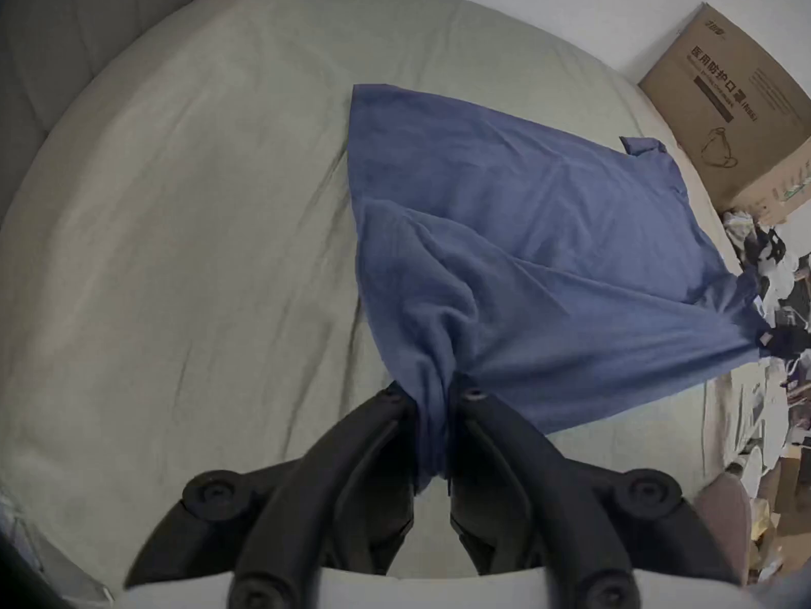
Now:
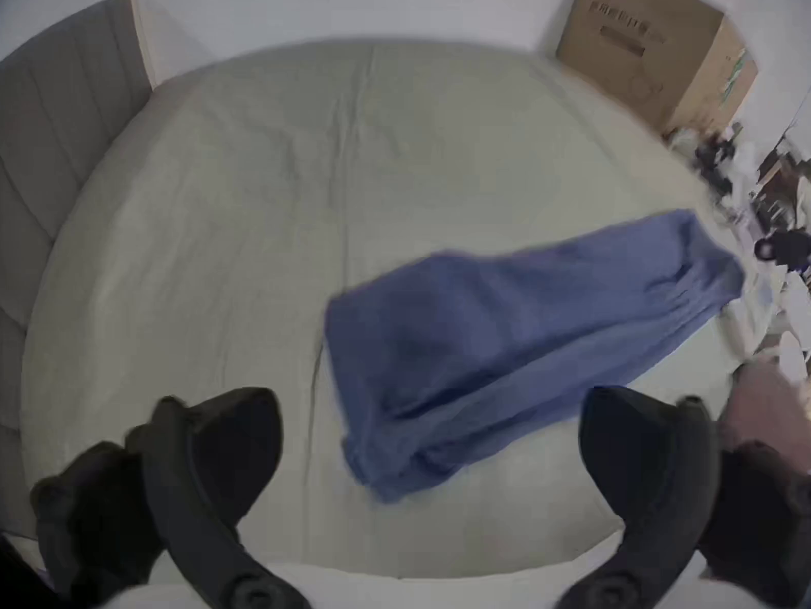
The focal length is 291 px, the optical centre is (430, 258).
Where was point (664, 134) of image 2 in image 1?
[720, 210]
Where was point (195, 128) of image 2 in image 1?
[232, 37]
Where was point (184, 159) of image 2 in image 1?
[206, 70]
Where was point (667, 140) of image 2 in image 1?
[721, 217]
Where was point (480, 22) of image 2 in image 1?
[577, 23]
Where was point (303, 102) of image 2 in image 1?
[364, 41]
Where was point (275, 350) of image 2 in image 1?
[241, 362]
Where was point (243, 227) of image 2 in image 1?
[242, 179]
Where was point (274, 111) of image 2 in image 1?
[327, 42]
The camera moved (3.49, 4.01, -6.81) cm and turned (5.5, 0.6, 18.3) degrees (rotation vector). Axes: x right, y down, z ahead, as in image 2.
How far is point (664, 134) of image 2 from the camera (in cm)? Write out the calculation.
Same point in image 1: (720, 210)
Lens distortion: too large to triangulate
Depth by eye ≈ 66.0 cm
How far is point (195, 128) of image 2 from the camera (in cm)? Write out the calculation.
Same point in image 1: (232, 37)
Lens distortion: too large to triangulate
Depth by eye ≈ 38.0 cm
